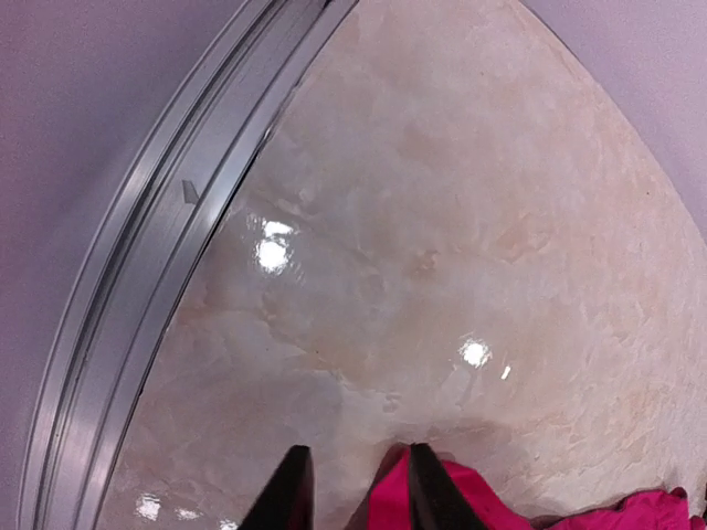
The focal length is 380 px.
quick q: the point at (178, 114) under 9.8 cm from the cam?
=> nope
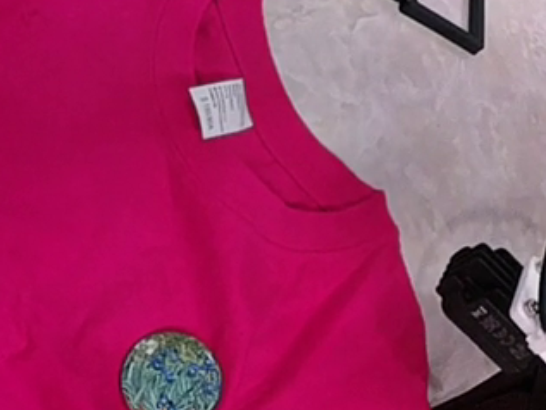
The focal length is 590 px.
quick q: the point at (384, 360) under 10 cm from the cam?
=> nope
